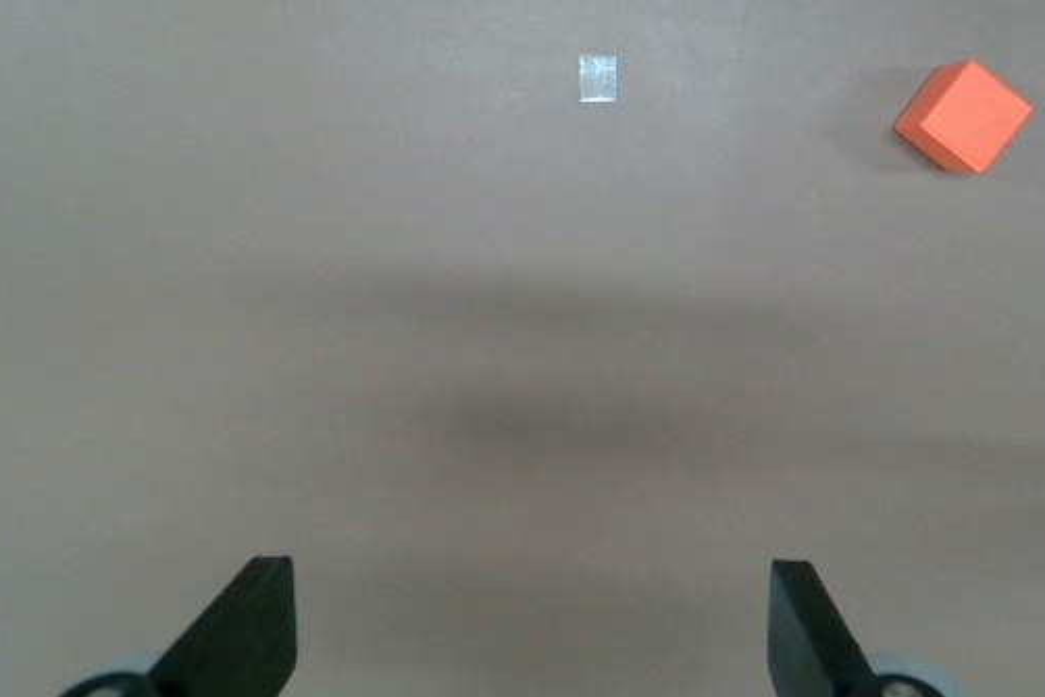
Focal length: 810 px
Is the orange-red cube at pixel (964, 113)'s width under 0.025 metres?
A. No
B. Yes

A

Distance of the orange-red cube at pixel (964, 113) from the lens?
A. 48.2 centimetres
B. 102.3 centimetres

A

